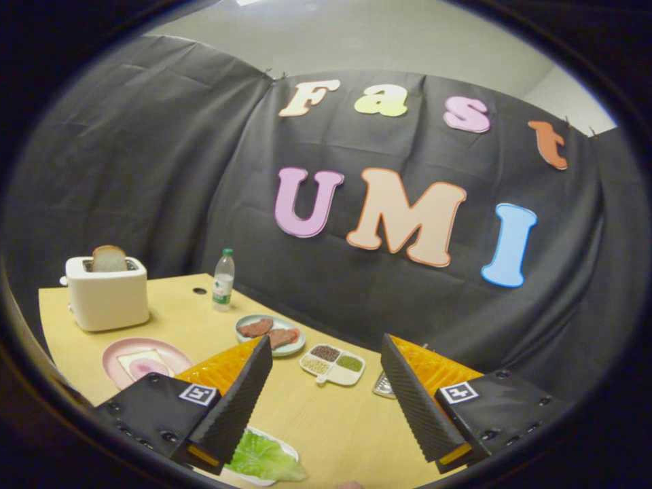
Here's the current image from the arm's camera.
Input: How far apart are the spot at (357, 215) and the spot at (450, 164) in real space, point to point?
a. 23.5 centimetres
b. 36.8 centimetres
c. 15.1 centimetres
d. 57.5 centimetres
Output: b. 36.8 centimetres
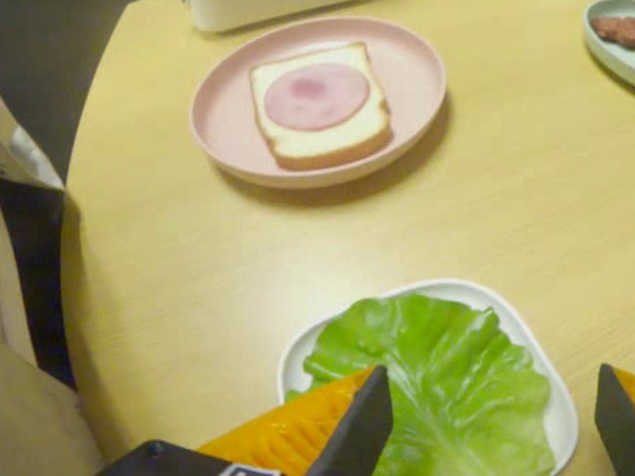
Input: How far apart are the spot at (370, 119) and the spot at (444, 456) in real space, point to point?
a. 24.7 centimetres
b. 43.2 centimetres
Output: a. 24.7 centimetres
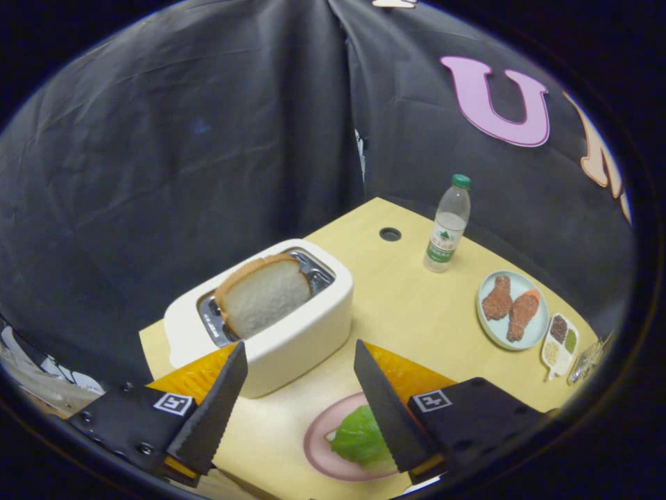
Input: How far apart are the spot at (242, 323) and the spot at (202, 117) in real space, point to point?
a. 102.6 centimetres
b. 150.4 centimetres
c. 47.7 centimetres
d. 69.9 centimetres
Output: c. 47.7 centimetres
